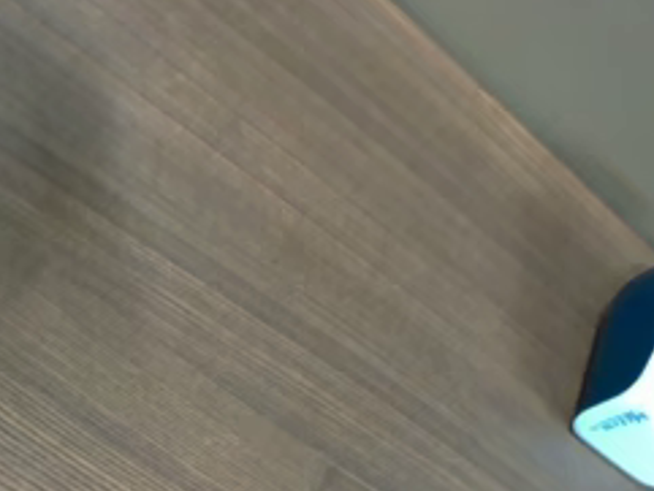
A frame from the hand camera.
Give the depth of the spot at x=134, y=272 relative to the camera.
40.0 cm
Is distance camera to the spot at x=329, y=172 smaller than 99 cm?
yes
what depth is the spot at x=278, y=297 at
43.9 cm
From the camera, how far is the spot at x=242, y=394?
40.8 cm
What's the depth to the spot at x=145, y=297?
39.9 cm
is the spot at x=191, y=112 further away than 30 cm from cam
yes
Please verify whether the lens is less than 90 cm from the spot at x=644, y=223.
yes
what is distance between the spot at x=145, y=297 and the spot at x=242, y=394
6.4 cm
